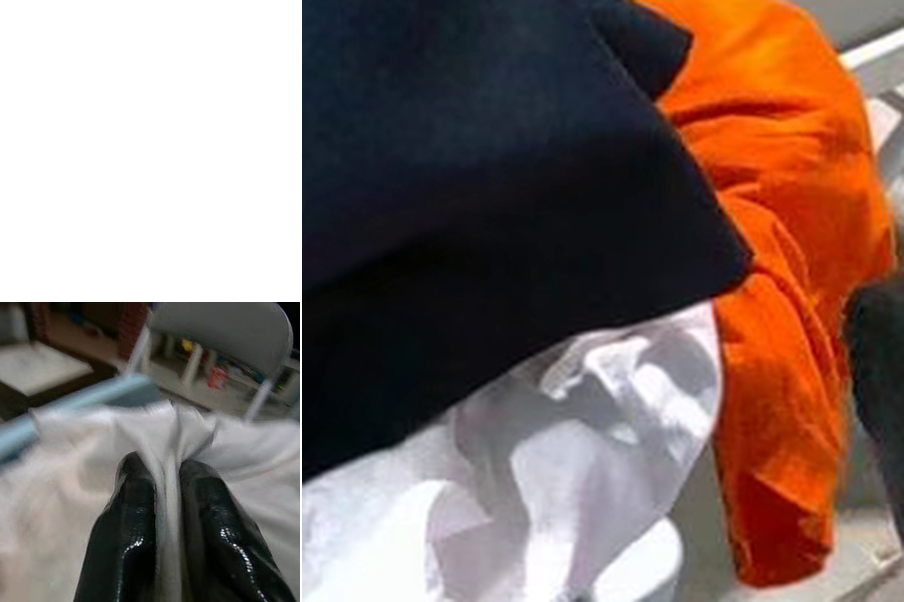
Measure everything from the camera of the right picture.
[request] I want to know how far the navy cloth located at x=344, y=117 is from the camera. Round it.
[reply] 18 cm.
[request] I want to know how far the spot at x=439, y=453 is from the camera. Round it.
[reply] 22 cm.
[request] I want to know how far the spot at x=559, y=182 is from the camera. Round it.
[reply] 20 cm.
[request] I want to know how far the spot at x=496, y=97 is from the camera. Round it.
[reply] 19 cm.
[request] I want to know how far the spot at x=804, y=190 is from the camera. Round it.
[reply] 32 cm.
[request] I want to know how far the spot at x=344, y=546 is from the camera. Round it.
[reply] 20 cm.
